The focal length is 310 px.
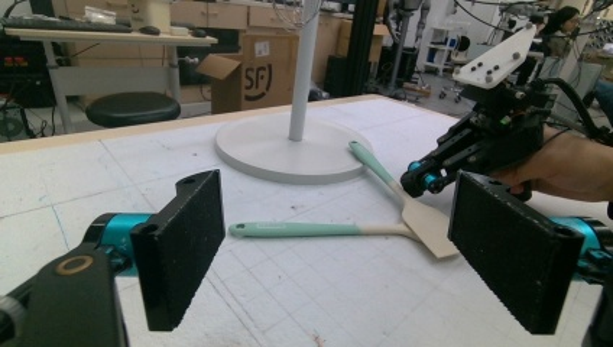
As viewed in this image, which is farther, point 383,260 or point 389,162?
point 389,162

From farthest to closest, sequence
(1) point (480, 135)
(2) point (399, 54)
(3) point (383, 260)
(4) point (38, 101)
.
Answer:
(2) point (399, 54) > (4) point (38, 101) > (1) point (480, 135) > (3) point (383, 260)

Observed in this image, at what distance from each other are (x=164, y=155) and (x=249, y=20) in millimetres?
2715

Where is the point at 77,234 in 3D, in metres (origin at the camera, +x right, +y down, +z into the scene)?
(-0.174, 0.047, 0.236)

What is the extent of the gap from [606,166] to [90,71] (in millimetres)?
2058

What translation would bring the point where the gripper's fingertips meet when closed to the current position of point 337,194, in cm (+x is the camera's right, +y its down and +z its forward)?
(2.3, 1.5, 21.6)

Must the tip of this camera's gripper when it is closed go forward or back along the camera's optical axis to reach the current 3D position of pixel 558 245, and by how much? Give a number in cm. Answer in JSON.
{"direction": "back", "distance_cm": 5.1}

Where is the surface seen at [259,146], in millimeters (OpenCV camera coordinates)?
(-58, -33, 390)

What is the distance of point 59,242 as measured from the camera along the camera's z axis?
0.745 feet

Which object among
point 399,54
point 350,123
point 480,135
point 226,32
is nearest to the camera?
point 480,135

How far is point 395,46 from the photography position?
11.362 feet

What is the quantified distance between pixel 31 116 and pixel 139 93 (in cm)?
130.6

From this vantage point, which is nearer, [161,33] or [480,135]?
[480,135]

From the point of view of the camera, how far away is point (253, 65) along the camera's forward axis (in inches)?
69.05

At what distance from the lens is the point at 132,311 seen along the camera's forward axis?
0.18 m

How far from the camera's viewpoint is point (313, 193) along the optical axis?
326 millimetres

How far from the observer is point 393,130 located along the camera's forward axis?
0.54m

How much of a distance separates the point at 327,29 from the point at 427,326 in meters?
3.44

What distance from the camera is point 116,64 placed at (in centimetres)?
193.0

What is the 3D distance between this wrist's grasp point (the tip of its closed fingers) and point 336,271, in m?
0.13

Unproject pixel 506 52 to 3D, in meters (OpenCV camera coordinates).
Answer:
(0.174, -0.105, 0.271)

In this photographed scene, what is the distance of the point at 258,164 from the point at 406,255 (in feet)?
0.59

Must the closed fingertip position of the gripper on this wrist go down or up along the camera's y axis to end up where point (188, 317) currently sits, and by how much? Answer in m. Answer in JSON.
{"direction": "down", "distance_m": 0.078}

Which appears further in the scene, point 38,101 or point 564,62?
point 564,62

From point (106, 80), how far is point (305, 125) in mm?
1713

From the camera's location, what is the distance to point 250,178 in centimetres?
33.9

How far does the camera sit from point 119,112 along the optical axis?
1077 mm
